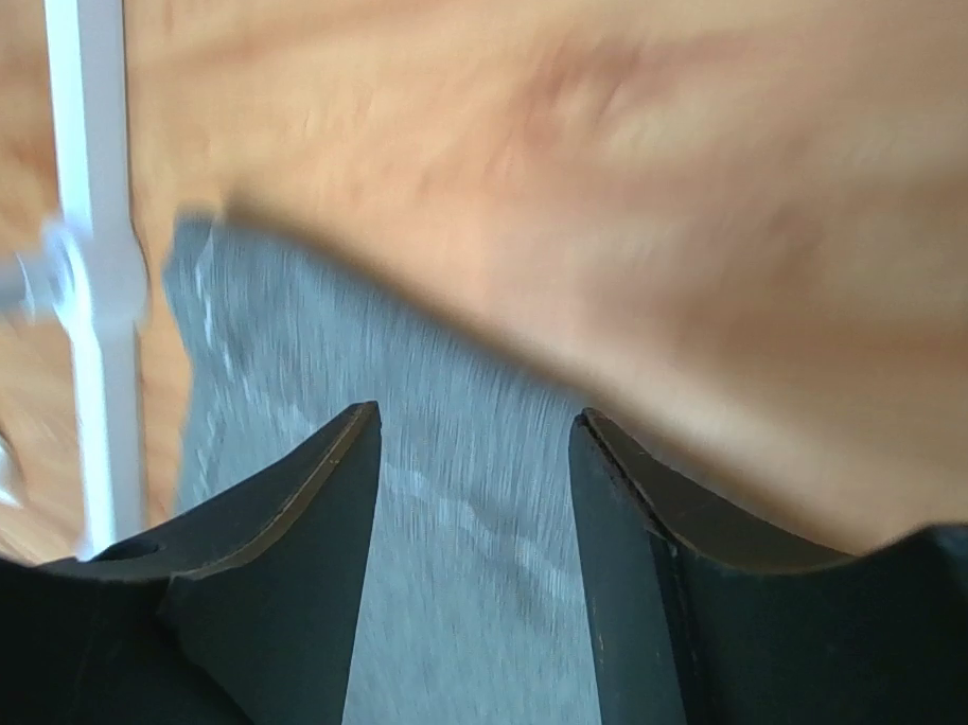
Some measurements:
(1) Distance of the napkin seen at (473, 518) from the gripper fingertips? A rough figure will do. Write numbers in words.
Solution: Eight centimetres.
